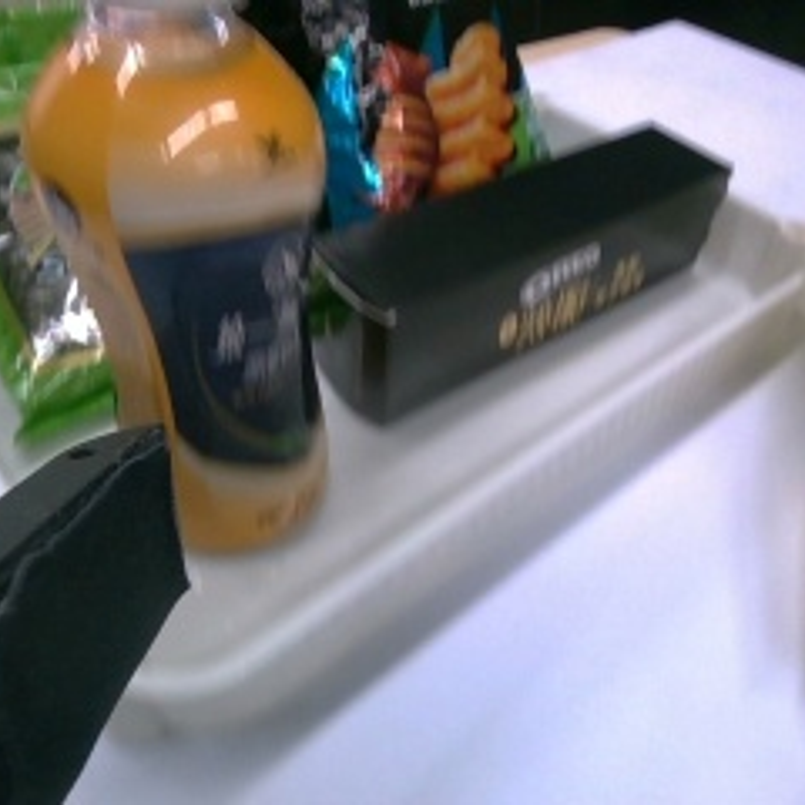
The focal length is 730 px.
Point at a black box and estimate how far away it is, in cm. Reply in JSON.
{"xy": [467, 276], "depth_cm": 24.1}
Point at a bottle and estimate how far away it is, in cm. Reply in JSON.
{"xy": [172, 135], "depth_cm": 14.5}
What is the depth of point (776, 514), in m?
0.256
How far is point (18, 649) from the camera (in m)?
0.062
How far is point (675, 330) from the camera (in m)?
0.321
